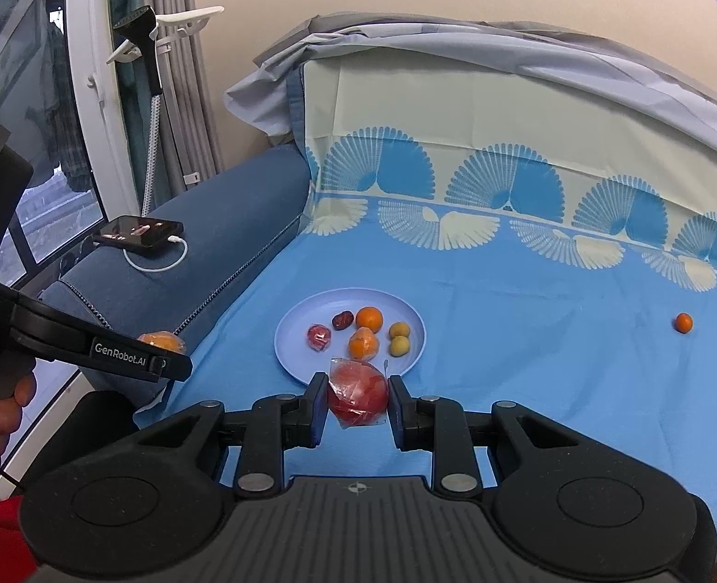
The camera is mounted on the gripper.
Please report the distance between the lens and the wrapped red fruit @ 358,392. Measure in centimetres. 12.9 cm.
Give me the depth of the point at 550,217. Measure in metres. Close to 0.687 m.
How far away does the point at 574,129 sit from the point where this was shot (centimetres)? Close to 58.8 cm.
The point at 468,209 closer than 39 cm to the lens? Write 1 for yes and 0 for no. 0
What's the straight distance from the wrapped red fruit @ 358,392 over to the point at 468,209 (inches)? The distance is about 27.5 in.
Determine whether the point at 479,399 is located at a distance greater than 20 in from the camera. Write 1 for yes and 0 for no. 0
